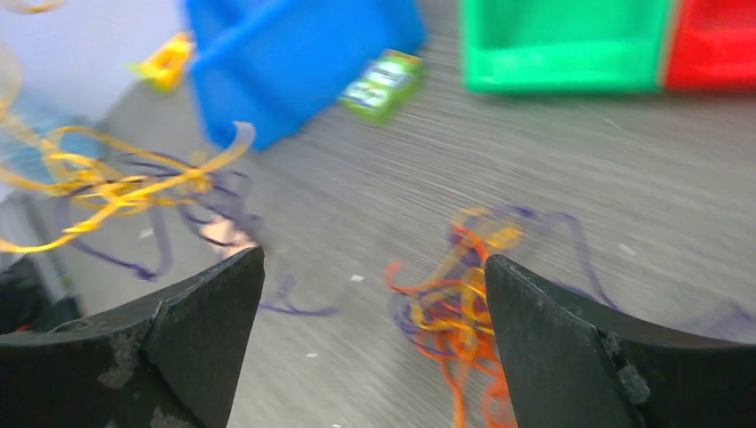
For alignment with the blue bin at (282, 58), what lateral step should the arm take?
It's 8.2 centimetres to the left.
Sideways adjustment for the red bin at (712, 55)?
Around 18.5 centimetres to the right.
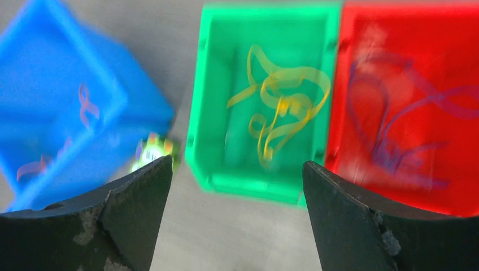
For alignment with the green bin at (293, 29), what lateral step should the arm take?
It's 5.1 centimetres to the right.
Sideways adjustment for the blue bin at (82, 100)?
Around 22.6 centimetres to the left.
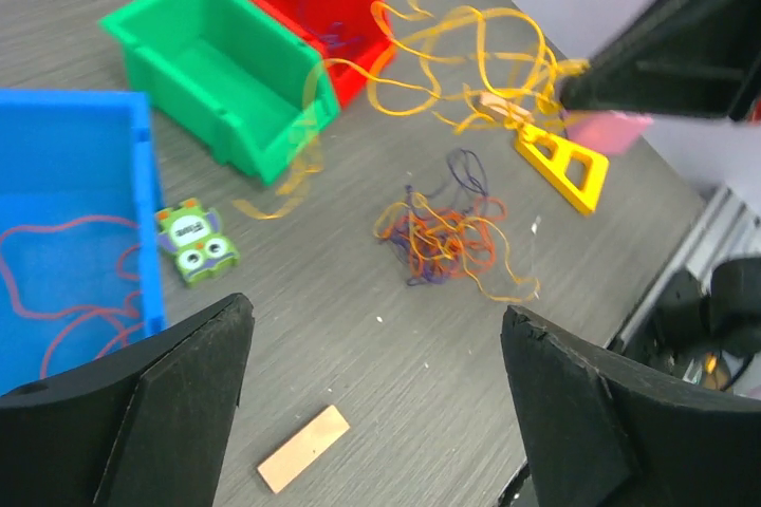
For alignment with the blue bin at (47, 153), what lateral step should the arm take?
It's 24.9 centimetres to the left.
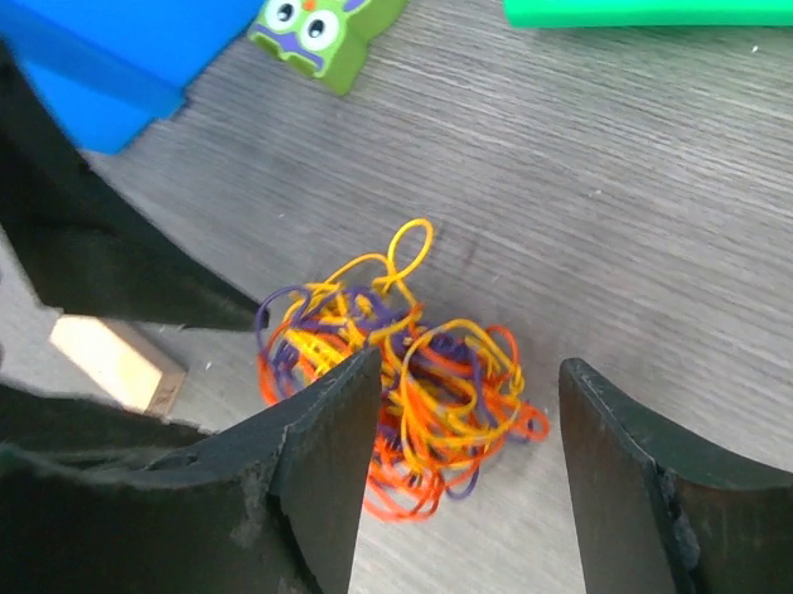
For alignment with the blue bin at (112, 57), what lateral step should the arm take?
It's 15.5 centimetres to the left.
